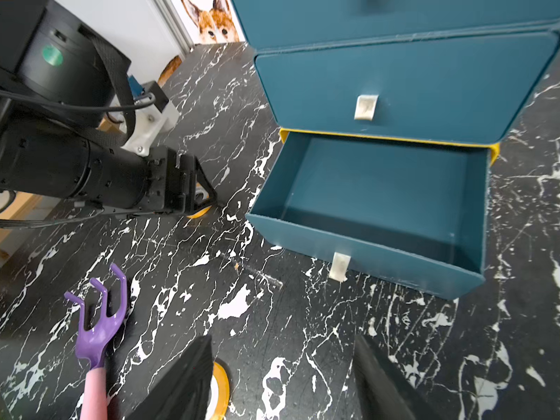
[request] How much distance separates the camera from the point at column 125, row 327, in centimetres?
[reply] About 28.6 centimetres.
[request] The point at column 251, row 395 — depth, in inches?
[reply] I'd say 8.3 inches.
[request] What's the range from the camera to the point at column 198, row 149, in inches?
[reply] Estimated at 16.4 inches.
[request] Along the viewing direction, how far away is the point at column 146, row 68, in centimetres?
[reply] Estimated at 63.6 centimetres.
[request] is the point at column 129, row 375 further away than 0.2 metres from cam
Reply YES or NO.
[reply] YES
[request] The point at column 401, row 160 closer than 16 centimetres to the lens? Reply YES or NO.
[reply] NO
